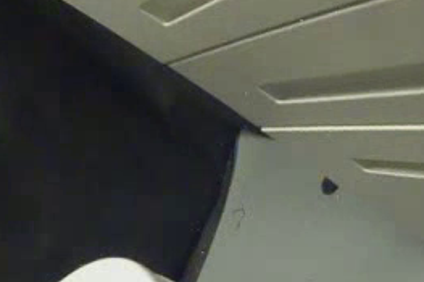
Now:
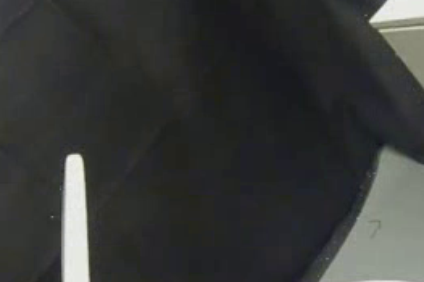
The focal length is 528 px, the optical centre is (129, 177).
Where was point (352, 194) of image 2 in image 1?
[214, 188]
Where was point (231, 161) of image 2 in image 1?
[62, 181]
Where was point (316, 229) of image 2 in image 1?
[181, 231]
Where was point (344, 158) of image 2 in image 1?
[197, 154]
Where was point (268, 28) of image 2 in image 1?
[73, 39]
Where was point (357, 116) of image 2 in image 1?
[191, 109]
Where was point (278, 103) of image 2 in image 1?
[99, 113]
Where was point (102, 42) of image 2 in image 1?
out of view
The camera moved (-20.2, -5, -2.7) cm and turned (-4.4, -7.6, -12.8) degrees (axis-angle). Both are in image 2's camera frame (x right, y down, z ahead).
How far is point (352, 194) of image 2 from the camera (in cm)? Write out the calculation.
Same point in image 1: (214, 188)
Lens distortion: too large to triangulate
Estimated depth ≈ 119.8 cm
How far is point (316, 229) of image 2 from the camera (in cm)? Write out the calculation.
Same point in image 1: (181, 231)
Lens distortion: too large to triangulate
Estimated depth ≈ 117.3 cm
